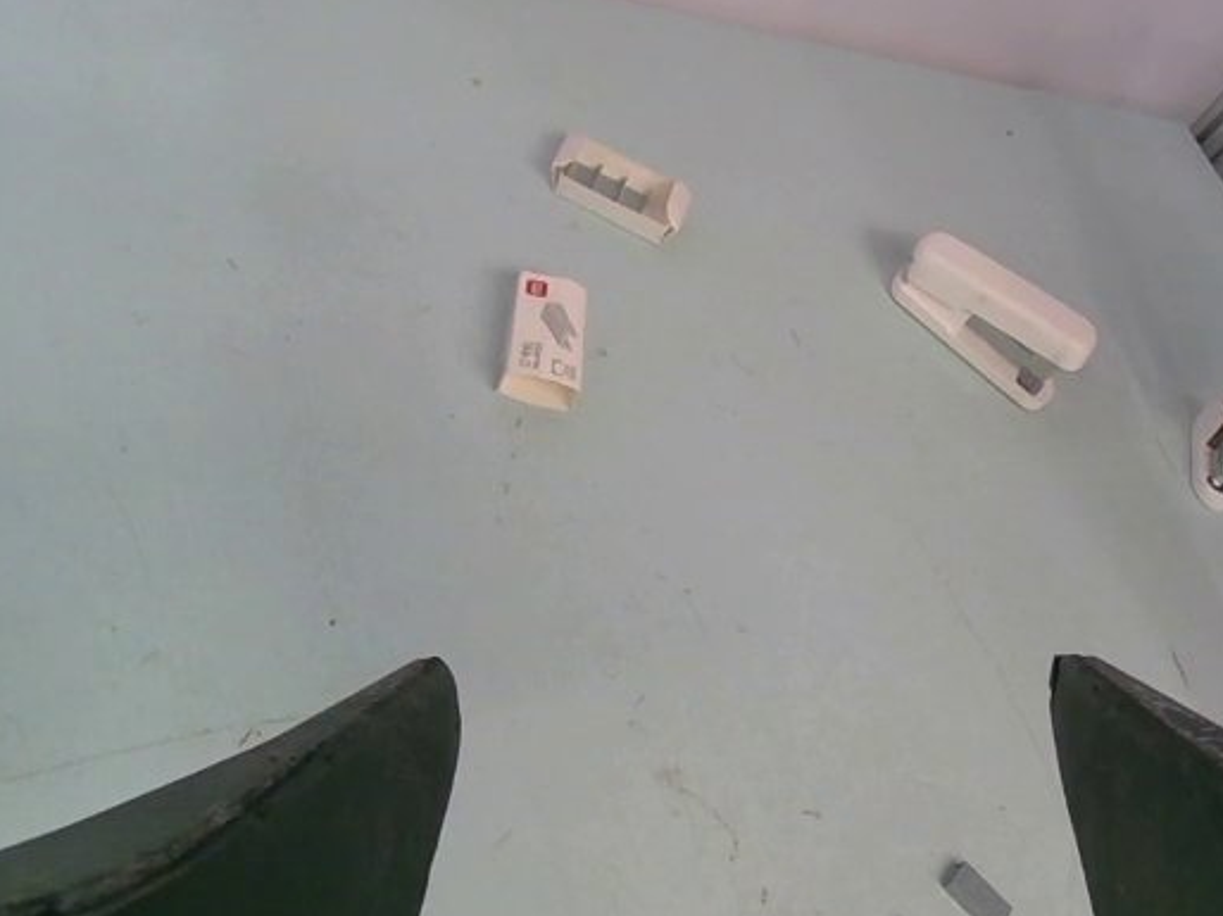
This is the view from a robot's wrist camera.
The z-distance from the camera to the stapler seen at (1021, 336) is 52.2 cm.
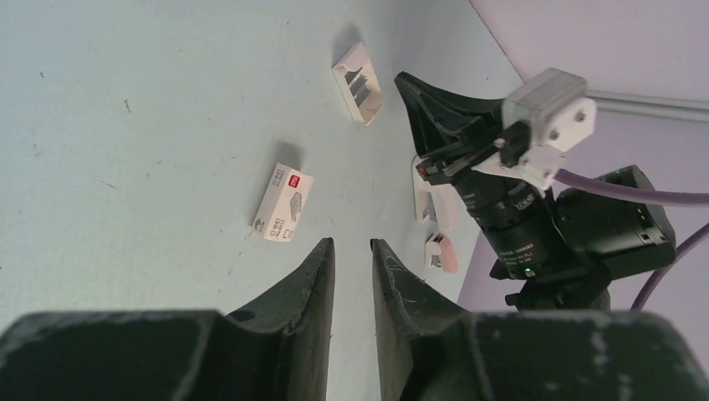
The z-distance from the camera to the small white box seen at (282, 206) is 25.9 cm.
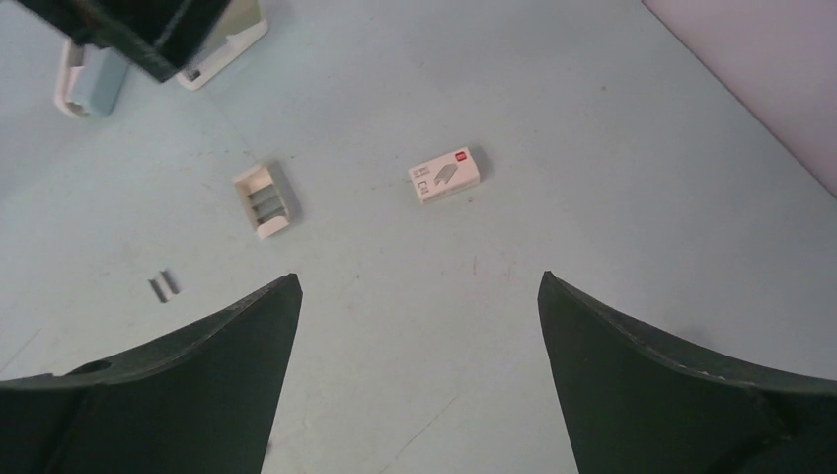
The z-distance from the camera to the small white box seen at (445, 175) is 35.6 cm.
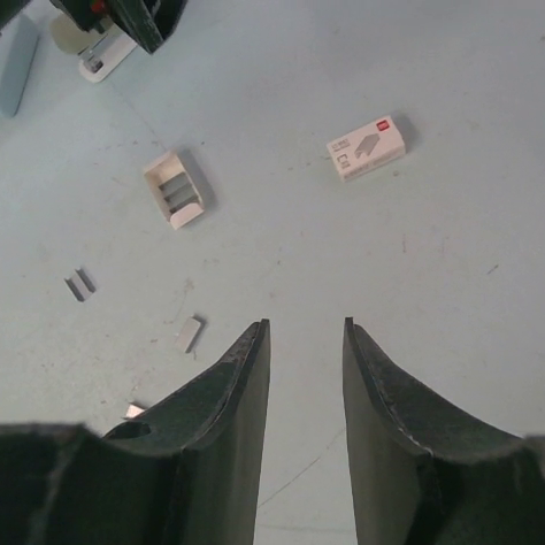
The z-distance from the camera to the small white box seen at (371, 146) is 38.0 cm.
